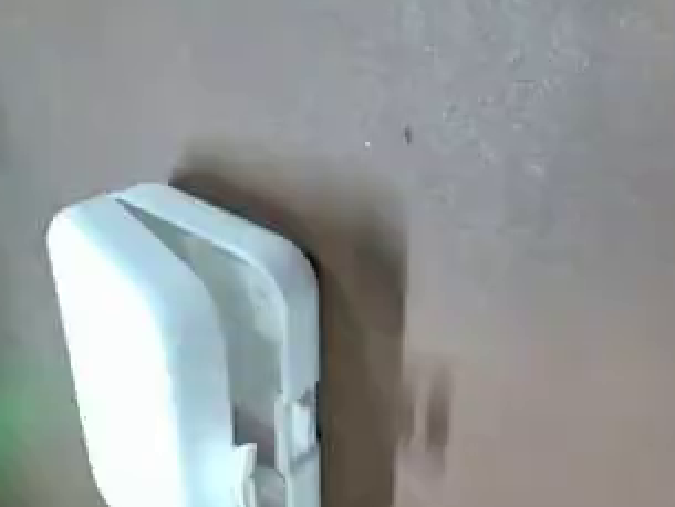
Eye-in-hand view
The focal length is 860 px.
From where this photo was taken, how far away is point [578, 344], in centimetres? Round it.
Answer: 18 cm
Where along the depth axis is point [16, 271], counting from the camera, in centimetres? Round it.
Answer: 35 cm
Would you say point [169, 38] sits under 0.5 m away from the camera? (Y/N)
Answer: Y
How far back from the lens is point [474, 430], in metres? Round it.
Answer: 0.21 m
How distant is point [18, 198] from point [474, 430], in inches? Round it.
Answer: 8 in
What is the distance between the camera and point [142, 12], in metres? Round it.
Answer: 0.24 m
